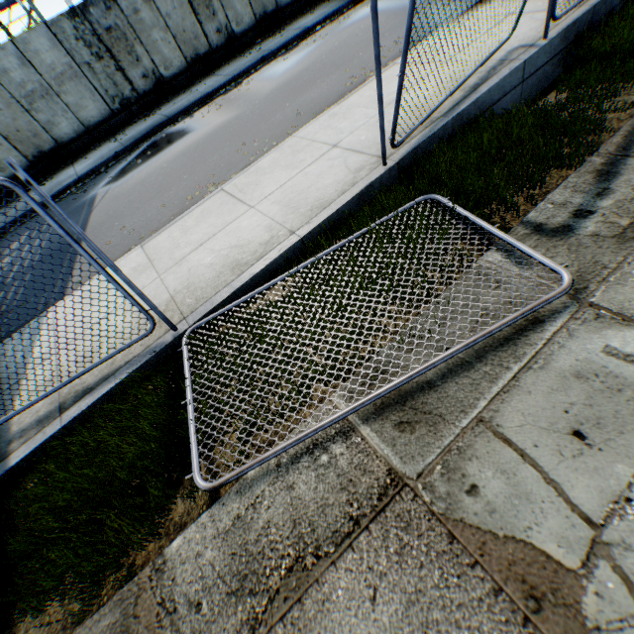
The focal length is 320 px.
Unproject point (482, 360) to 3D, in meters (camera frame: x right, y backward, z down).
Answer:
(1.32, -2.53, 0.34)

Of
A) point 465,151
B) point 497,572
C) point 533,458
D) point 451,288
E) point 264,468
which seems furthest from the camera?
point 465,151

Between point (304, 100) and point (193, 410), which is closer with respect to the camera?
point (193, 410)

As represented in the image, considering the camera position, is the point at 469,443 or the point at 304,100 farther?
the point at 304,100

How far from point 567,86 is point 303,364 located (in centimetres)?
568

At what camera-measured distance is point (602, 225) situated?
2.88 m

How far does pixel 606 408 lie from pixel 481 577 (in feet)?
4.35

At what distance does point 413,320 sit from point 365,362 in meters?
0.61

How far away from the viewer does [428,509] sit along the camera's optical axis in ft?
6.81

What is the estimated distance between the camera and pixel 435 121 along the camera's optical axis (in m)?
4.98

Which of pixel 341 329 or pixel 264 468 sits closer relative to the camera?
pixel 264 468

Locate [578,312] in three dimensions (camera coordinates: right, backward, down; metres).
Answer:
(2.06, -2.50, -0.04)

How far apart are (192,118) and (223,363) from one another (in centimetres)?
1108

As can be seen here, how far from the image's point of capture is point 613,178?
3150mm

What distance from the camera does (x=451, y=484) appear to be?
211 centimetres

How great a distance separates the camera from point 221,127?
30.6ft

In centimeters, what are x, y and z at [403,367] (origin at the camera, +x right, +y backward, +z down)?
(75, -272, 43)

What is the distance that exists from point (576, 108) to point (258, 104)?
26.9ft

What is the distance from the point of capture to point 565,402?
2170mm

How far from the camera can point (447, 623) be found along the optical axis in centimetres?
175

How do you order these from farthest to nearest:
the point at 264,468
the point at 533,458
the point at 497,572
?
the point at 264,468 > the point at 533,458 > the point at 497,572

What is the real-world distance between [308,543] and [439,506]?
925mm

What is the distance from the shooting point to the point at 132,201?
8125 mm
